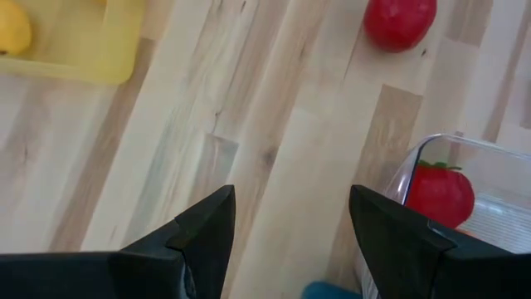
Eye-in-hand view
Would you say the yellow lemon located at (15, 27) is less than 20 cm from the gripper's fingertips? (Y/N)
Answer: N
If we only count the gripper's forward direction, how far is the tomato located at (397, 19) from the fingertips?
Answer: 18.0 cm
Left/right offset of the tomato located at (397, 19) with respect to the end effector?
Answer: Right: 10.9 cm
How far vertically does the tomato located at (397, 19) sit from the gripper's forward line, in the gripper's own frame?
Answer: Up: 8.7 cm
